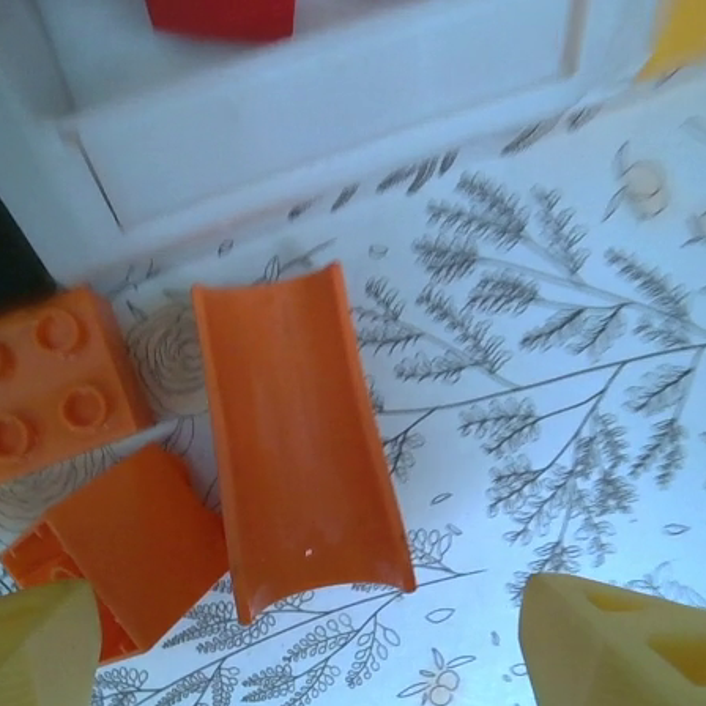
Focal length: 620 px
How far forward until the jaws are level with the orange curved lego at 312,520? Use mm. 21
